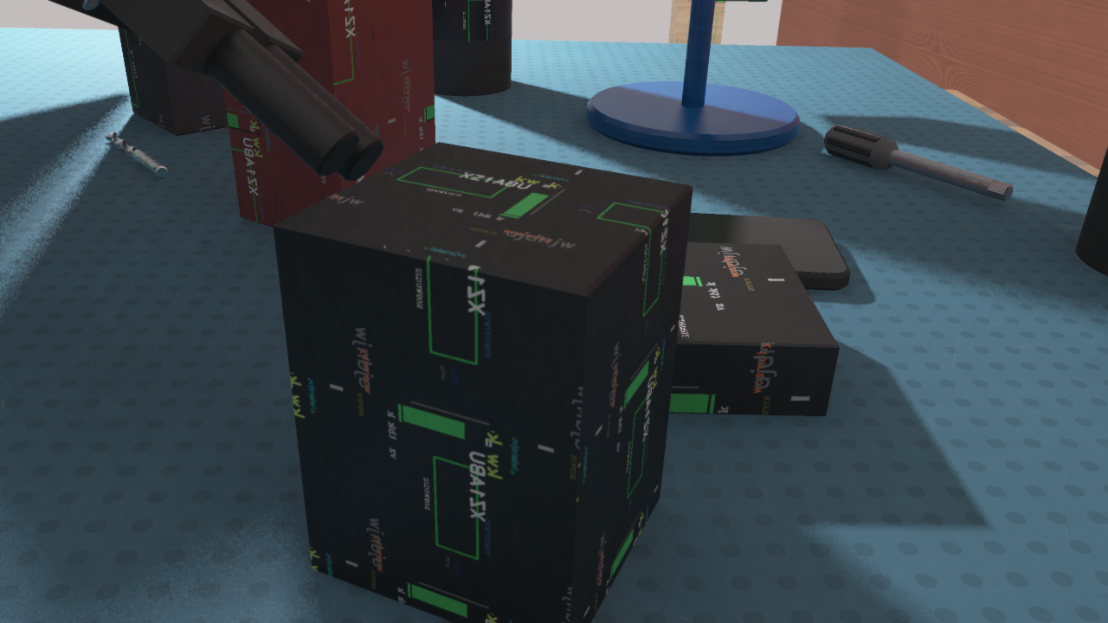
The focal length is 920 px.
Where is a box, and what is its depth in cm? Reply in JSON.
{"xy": [483, 377], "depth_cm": 19.2}
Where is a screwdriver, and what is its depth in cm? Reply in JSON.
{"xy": [890, 157], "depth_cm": 55.2}
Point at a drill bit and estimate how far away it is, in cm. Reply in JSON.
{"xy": [138, 156], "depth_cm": 52.3}
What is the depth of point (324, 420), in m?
0.218
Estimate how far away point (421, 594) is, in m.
0.229
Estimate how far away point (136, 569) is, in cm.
24.2
